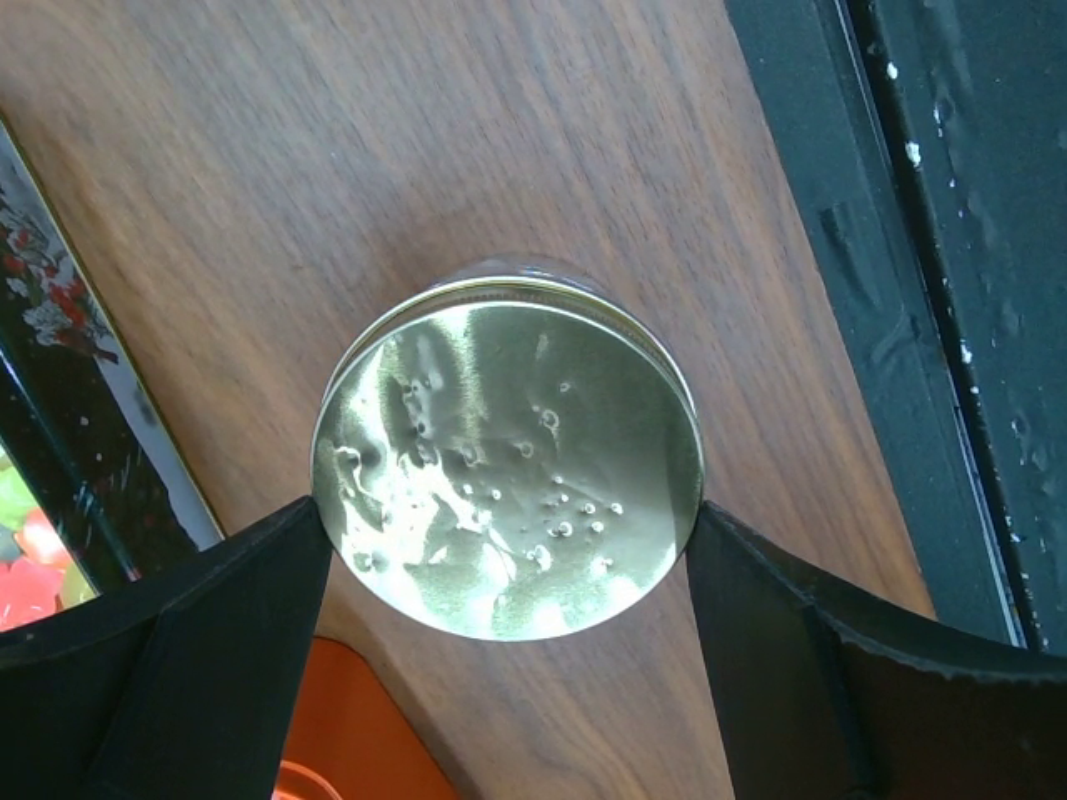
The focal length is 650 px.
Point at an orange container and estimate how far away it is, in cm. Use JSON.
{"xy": [354, 749], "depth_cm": 20.5}
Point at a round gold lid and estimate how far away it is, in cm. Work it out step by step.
Location: (509, 459)
Endpoints: (312, 458), (701, 458)
Size in pixels = 701 - 312 = 389 px
True size ≈ 7.4 cm
Depth = focal length · true size / size in pixels = 650 · 7.4 / 389 = 12.4 cm
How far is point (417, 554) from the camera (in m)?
0.129
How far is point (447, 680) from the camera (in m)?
0.241
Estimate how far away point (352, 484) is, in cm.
12.5
